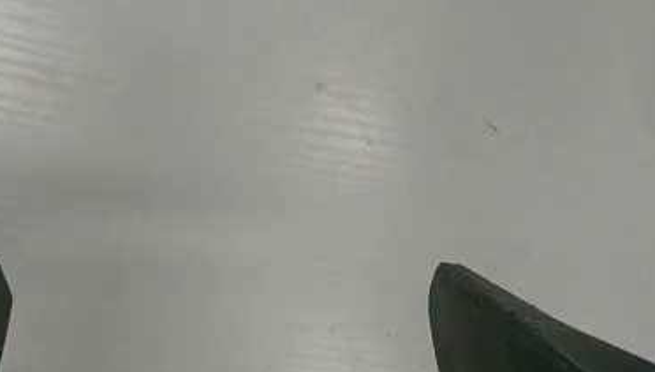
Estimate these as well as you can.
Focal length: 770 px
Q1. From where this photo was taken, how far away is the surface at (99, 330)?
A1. It's about 26.0 centimetres away.

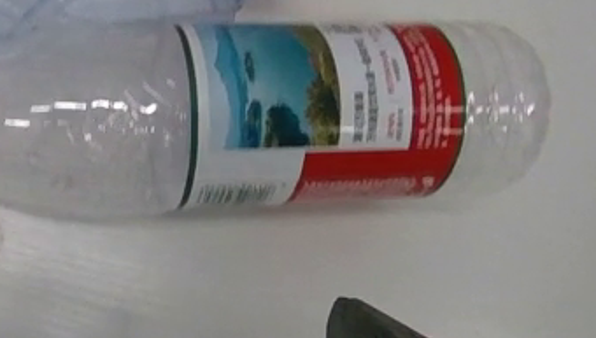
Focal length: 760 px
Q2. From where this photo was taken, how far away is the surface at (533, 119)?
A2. It's about 27.6 centimetres away.

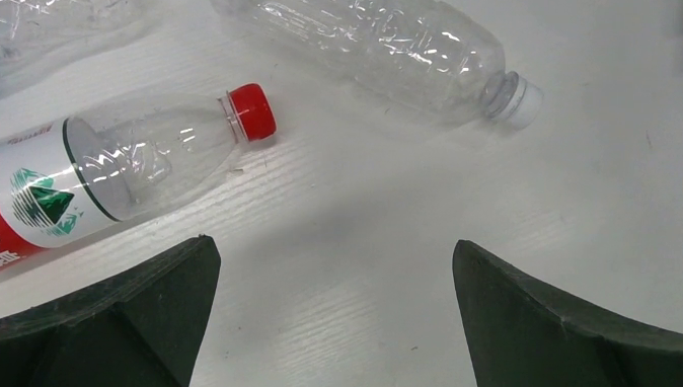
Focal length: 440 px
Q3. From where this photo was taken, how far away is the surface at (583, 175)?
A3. It's about 32.3 centimetres away.

